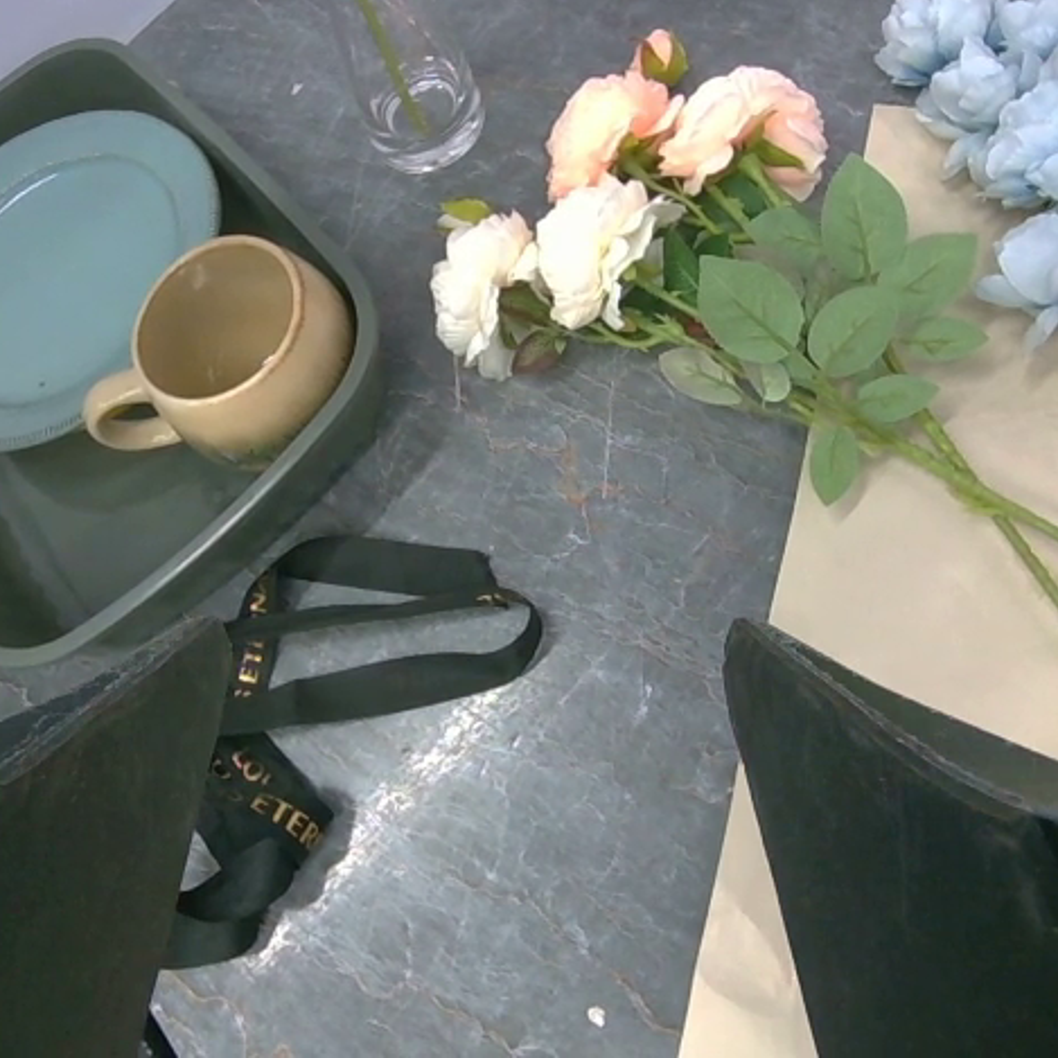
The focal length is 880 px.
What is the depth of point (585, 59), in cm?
50.2
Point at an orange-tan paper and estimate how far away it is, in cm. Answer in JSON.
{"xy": [903, 583], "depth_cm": 36.3}
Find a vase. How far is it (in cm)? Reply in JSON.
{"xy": [411, 82], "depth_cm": 47.4}
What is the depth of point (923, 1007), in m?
0.083
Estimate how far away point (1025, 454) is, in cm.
36.6
